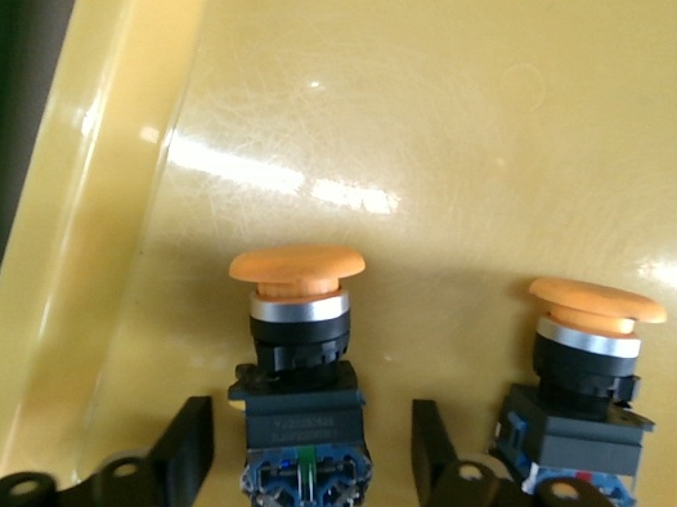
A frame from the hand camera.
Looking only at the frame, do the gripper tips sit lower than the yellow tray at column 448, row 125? yes
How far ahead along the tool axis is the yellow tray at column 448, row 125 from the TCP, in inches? 0.6 in
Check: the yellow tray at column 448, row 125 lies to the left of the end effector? no
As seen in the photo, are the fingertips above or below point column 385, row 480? above
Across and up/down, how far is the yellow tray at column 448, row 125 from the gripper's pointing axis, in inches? 1.8 in right, 3.9 in up
